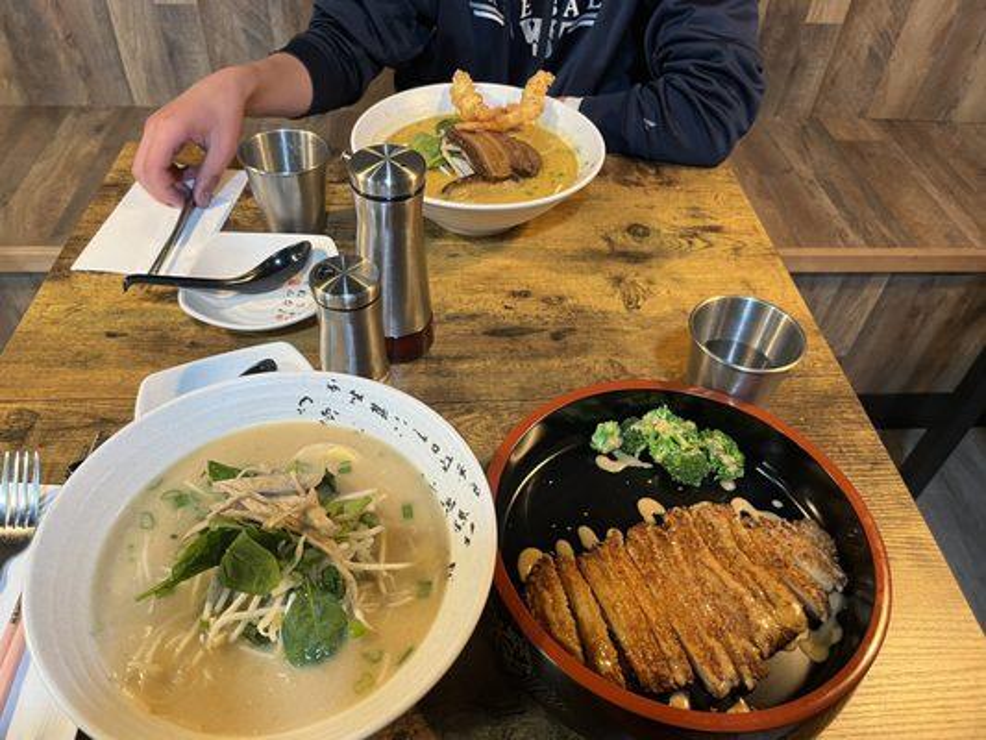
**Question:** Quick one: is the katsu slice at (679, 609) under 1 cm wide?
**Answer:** No.

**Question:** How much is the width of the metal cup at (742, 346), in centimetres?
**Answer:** About 7.6 cm.

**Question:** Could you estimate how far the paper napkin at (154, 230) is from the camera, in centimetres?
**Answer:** About 80.3 cm.

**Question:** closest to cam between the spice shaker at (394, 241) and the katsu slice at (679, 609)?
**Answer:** The katsu slice.

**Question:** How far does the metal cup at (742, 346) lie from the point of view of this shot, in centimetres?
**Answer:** About 72.7 cm.

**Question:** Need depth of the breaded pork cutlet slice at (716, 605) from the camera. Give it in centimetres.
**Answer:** About 56.1 cm.

